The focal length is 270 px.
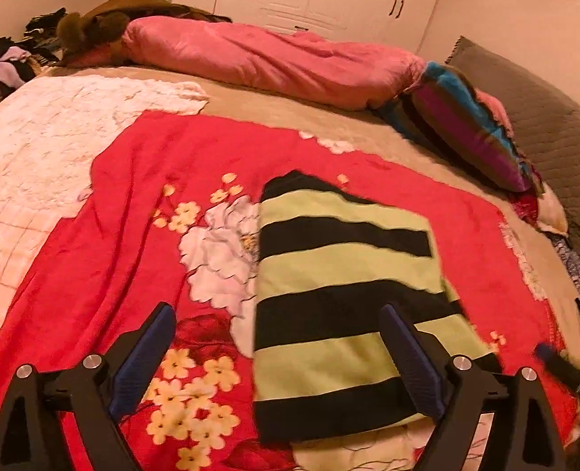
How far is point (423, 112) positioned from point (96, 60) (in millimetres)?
1058

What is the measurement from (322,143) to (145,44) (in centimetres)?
67.2

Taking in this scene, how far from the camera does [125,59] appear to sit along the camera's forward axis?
25.20 inches

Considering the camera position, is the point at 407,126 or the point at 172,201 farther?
the point at 407,126

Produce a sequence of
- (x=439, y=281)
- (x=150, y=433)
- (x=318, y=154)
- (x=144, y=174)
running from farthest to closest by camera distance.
(x=318, y=154) > (x=144, y=174) > (x=439, y=281) > (x=150, y=433)

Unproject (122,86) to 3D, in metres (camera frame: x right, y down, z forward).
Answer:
(-0.415, -0.376, 0.512)

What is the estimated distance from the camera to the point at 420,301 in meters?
0.202

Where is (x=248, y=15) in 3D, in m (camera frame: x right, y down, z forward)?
(-0.336, -1.929, 1.781)

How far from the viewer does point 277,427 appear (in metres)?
0.158

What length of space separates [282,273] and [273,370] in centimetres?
7.9

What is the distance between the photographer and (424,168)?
61.2cm

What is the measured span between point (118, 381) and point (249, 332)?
0.172m

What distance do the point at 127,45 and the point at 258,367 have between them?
3.186 ft

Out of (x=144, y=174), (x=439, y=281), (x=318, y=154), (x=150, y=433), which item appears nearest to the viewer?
(x=150, y=433)

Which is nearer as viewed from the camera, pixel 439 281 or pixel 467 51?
pixel 439 281

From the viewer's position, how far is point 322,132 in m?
0.568

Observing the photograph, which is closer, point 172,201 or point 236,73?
point 172,201

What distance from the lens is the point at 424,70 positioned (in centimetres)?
55.0

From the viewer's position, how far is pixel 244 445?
15.7cm

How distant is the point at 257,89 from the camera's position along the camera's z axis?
0.664 meters

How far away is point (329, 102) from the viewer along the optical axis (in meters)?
0.692

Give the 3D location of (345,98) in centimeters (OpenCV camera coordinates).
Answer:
(15.9, -38.2, 68.4)

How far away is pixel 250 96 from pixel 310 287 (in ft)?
1.908
